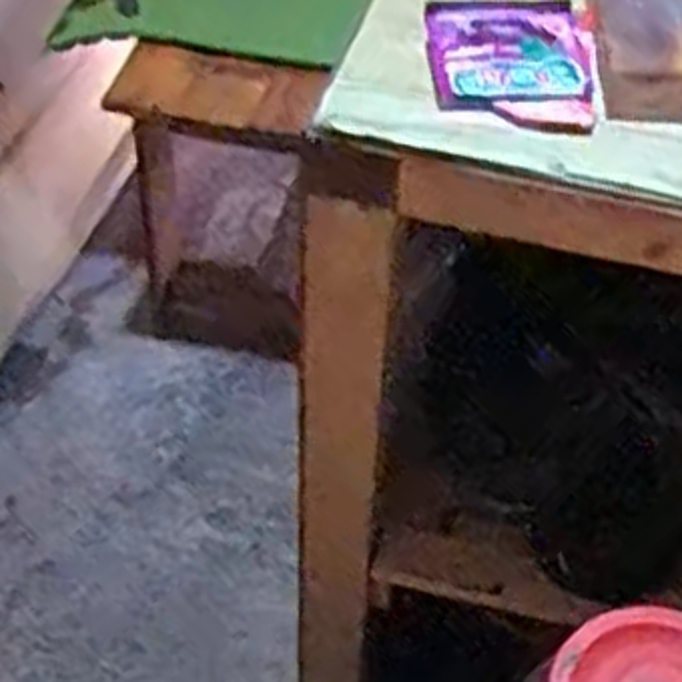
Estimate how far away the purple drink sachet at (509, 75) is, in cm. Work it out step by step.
Opposite edges: (427, 64), (594, 64)
True span ~ 8.0 cm
Span in the image = 594 - 427 = 167 px
Focal length ~ 1270 px
Depth = focal length * true span / span in the image = 1270 * 8.0 / 167 = 60.8 cm
